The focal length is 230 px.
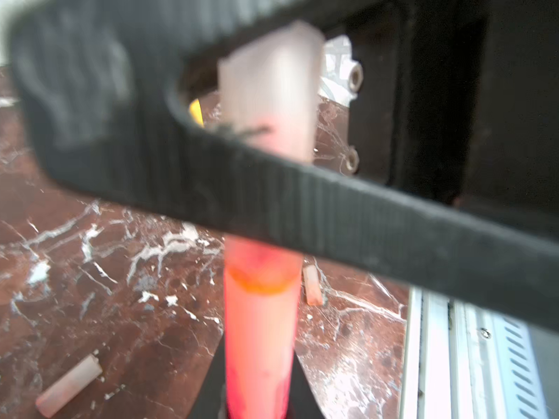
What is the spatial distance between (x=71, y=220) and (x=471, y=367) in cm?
43.7

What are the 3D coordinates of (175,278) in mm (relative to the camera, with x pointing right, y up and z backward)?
(-105, -65, -228)

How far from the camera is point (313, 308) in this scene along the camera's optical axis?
0.813 ft

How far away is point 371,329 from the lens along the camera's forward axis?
25.2 cm

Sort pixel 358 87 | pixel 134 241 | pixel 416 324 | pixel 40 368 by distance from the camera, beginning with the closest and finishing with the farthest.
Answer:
1. pixel 358 87
2. pixel 40 368
3. pixel 134 241
4. pixel 416 324

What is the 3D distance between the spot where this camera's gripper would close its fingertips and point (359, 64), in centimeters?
9.7

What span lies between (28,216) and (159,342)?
0.193 m

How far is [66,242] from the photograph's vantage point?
21.9 centimetres

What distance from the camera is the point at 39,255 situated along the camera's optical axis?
205 millimetres

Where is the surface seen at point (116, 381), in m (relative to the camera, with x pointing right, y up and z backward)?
(-0.127, -0.124, -0.171)

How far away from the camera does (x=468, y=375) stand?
0.819ft

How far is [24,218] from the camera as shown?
0.724 ft

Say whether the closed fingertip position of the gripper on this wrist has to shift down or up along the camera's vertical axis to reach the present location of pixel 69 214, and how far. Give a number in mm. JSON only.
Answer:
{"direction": "up", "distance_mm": 46}

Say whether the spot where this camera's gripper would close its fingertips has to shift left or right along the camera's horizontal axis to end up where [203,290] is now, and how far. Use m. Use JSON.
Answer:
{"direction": "left", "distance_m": 0.066}

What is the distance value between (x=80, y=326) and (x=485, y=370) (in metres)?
0.382

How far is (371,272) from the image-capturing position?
3.8 centimetres

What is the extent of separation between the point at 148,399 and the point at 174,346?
3.6 cm

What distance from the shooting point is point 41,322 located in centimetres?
17.7

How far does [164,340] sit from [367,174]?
212mm

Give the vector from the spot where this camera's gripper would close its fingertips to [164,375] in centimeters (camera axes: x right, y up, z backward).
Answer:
(-8.3, -7.4, -8.7)

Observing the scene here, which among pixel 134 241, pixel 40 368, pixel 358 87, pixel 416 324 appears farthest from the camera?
pixel 416 324

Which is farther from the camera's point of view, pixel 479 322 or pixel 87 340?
pixel 479 322

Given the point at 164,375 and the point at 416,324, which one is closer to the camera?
the point at 164,375

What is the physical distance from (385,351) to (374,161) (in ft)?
0.791

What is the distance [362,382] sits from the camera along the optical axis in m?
0.220

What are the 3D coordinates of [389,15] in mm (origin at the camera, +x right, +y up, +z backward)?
(24, 39, -53)

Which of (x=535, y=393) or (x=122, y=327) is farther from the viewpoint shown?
(x=535, y=393)
